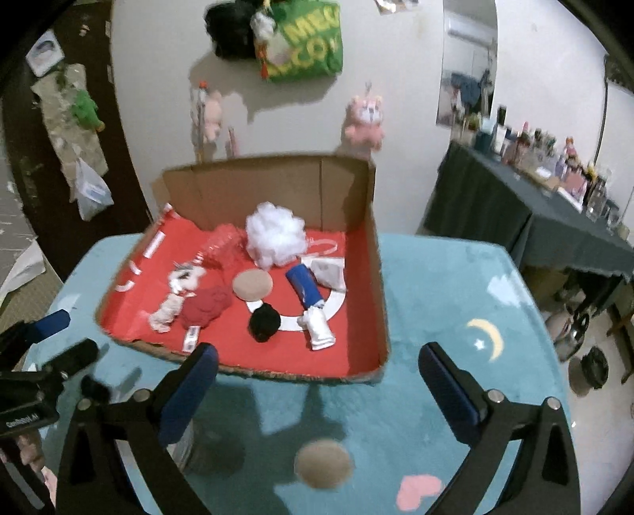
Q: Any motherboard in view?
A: no
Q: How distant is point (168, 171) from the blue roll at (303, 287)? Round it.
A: 31 centimetres
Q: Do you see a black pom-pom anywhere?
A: yes
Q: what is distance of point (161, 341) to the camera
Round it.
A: 26 centimetres
